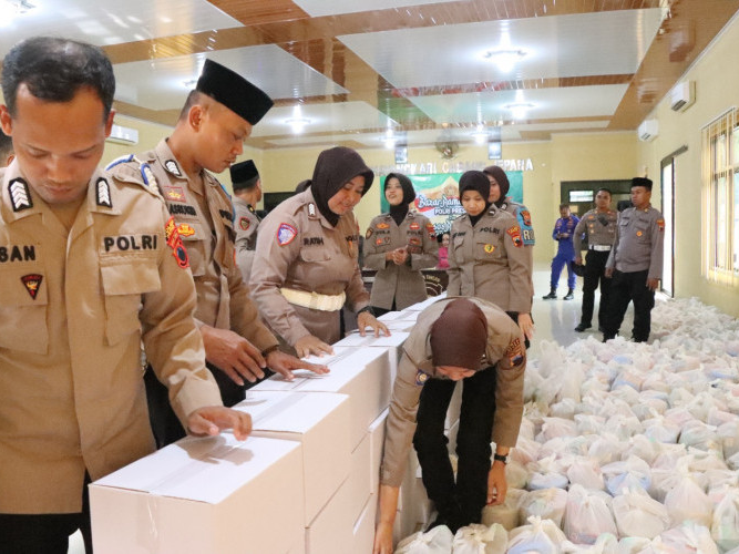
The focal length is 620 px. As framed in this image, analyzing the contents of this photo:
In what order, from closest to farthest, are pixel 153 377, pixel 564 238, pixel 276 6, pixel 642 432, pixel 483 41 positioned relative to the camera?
1. pixel 153 377
2. pixel 642 432
3. pixel 276 6
4. pixel 483 41
5. pixel 564 238

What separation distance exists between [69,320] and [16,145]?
260mm

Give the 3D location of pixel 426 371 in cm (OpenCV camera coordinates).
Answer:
(16, 27, 176)

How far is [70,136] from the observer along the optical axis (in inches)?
33.6

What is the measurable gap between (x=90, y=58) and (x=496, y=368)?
58.5 inches

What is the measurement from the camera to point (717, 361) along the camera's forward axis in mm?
3607

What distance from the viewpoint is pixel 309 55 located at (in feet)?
19.2

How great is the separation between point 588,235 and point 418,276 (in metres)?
2.88

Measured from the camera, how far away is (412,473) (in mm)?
2067

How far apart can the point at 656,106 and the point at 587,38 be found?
13.6 feet

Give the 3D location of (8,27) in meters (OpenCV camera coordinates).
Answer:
(-2.90, -2.00, 4.98)

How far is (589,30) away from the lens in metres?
5.31

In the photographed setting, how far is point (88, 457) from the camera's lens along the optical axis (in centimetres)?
97

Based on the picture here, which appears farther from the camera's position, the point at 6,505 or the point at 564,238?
the point at 564,238

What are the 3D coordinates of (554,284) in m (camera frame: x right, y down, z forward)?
(2.49, 0.10, 8.24)

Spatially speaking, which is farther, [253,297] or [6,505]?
[253,297]

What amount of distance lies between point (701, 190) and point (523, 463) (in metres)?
5.28

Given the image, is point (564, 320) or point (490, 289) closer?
point (490, 289)

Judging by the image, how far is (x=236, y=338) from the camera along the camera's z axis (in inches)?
52.0

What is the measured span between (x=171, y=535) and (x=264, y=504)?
155 mm

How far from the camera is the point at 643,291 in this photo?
4.98 metres

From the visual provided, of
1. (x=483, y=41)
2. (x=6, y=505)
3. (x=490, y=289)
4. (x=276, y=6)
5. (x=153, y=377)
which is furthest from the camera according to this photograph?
(x=483, y=41)

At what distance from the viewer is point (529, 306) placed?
349cm
